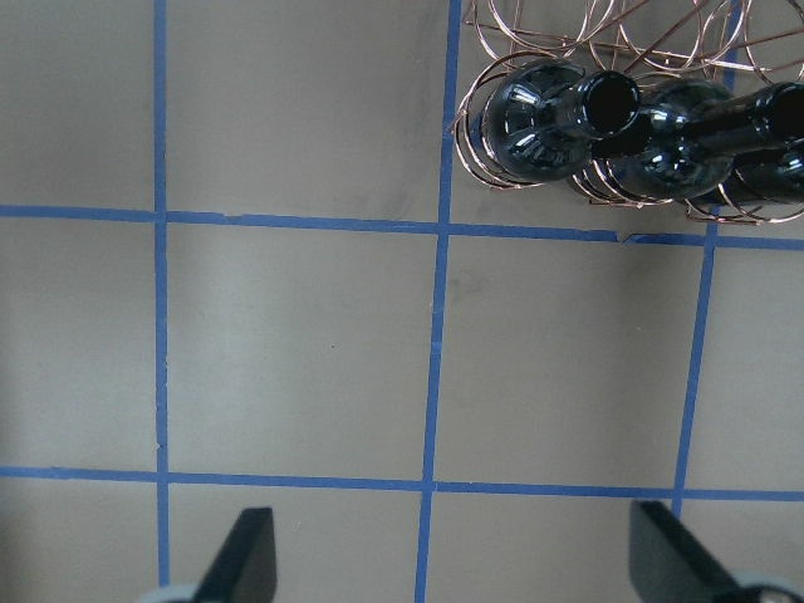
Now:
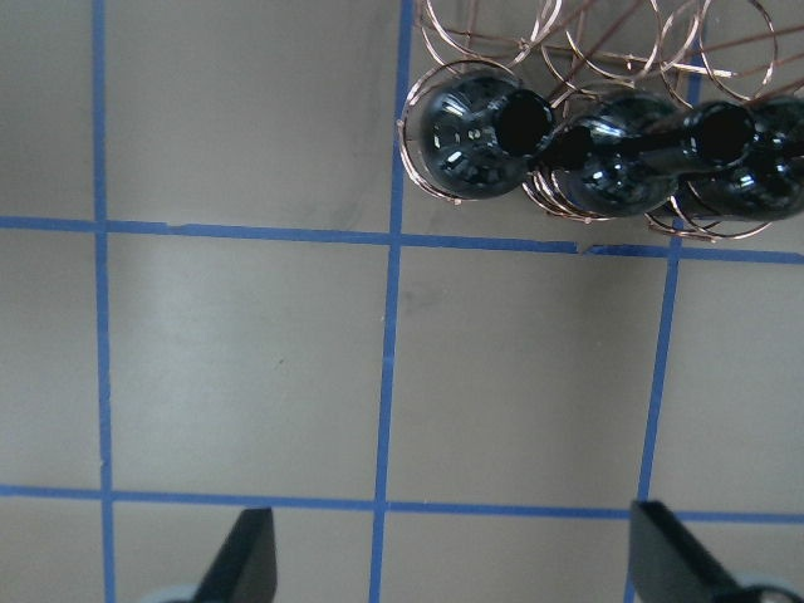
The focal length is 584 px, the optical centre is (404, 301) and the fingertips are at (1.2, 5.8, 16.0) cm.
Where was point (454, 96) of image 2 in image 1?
[521, 85]
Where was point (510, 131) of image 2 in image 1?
[600, 110]
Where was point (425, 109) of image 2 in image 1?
[493, 98]
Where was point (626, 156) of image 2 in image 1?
[689, 139]
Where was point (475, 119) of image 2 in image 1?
[547, 106]
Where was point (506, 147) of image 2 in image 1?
[596, 124]
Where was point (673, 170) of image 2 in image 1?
[737, 150]
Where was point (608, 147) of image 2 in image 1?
[669, 132]
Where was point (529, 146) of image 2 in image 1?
[618, 123]
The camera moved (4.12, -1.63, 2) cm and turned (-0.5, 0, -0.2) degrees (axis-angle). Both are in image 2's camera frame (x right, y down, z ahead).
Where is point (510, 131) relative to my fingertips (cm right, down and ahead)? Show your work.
In image 1: (600, 110)
Lens distortion: small
Corrected for the turn = (600, 110) rotated by (0.5, 0, 0.2) degrees = (601, 105)
Disparity in x = 601 − 510 = 91 px
Pixels from centre = 601 − 404 = 197 px
Depth = (focal length × move right − pixels from centre × move ahead) ÷ disparity = (584 × 4.12 − 197 × 2) ÷ 91 = (2406.08 − 394) ÷ 91 = 2012.08 ÷ 91 = 22.1 cm
Right of the camera = (x − centre x) × depth ÷ focal length = (510 − 404) × 22.1 ÷ 584 = 4.0 cm
Down from the camera = (y − centre y) × depth ÷ focal length = (131 − 301) × 22.1 ÷ 584 = -6.4 cm
From the fingertips = (right, down, depth) − fingertips = (4.0, -6.4, 22.1) − (1.2, 5.8, 16.0) = (2.8, -12.2, 6.1) cm
Between the fingers? no
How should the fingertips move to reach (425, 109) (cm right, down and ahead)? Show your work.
In image 1: (493, 98)
Lens distortion: small
Corrected for the turn = (493, 98) rotated by (0.5, 0, 0.2) degrees = (494, 93)
Disparity in x = 494 − 425 = 69 px
Pixels from centre = 494 − 404 = 90 px
Depth = (focal length × move right − pixels from centre × move ahead) ÷ disparity = (584 × 4.12 − 90 × 2) ÷ 69 = (2406.08 − 180) ÷ 69 = 2226.08 ÷ 69 = 32.3 cm
Right of the camera = (x − centre x) × depth ÷ focal length = (425 − 404) × 32.3 ÷ 584 = 1.2 cm
Down from the camera = (y − centre y) × depth ÷ focal length = (109 − 301) × 32.3 ÷ 584 = -10.6 cm
From the fingertips = (right, down, depth) − fingertips = (1.2, -10.6, 32.3) − (1.2, 5.8, 16.0) = (0.0, -16.4, 16.3) cm
Between the fingers? no
